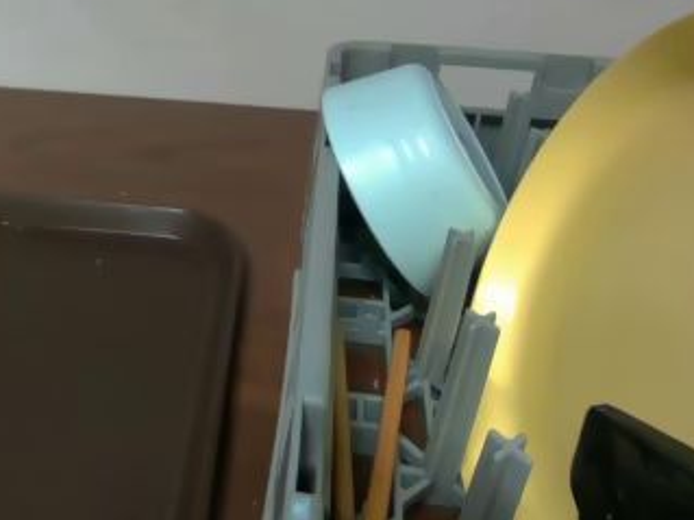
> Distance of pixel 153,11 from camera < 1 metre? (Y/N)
Y
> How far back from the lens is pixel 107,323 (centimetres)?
Roughly 35.1 centimetres
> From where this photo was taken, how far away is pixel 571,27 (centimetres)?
Roughly 57.1 centimetres
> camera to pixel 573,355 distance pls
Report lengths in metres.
Roughly 0.290 metres
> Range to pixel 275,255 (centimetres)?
Roughly 42.0 centimetres
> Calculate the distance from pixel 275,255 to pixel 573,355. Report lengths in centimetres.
Roughly 18.5 centimetres
